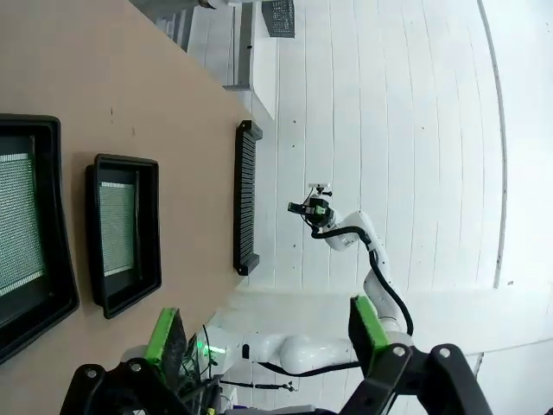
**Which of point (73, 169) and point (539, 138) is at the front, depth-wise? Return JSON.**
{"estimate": "point (73, 169)"}

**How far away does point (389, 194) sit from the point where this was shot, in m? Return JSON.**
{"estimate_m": 2.05}

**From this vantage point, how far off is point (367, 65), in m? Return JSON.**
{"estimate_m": 2.05}

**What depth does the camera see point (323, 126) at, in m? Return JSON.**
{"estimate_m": 2.11}

